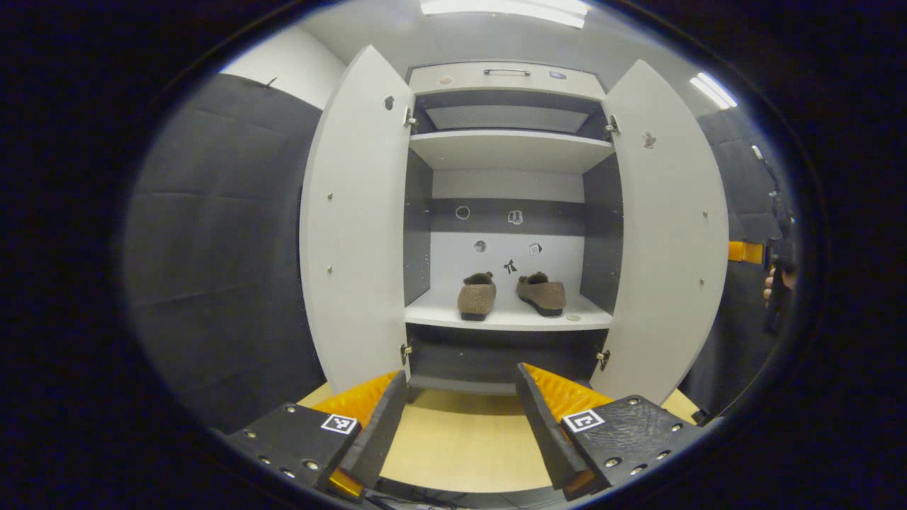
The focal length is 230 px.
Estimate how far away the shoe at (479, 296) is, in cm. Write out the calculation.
Real size ≈ 8.4 cm
Edge pixels: (458, 296), (494, 296)
Size in pixels = 494 − 458 = 36 px
Depth = focal length × real size / size in pixels = 230 × 8.4 / 36 = 53.7 cm
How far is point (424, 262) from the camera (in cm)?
73.4
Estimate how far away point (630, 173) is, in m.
0.36
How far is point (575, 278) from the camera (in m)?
0.70
